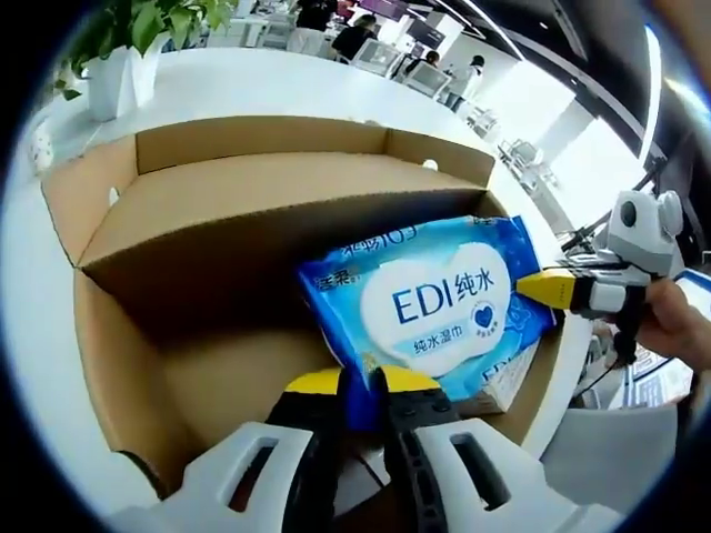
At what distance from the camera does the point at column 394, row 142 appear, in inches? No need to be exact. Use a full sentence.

From the lens, the point at column 394, row 142 is about 11 inches away.

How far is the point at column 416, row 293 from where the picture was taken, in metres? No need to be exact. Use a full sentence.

From the viewpoint of this photo, the point at column 416, row 293 is 0.13 metres away.

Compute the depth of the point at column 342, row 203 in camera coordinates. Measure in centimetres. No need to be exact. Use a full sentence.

The camera is separated from the point at column 342, row 203 by 11 centimetres.

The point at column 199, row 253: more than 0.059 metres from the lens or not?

yes

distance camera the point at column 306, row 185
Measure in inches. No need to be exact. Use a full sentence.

The estimated depth of the point at column 306, row 185 from the camera is 5 inches.

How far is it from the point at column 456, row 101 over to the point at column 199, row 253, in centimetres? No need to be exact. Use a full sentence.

Taking depth into account, the point at column 456, row 101 and the point at column 199, row 253 are 399 centimetres apart.

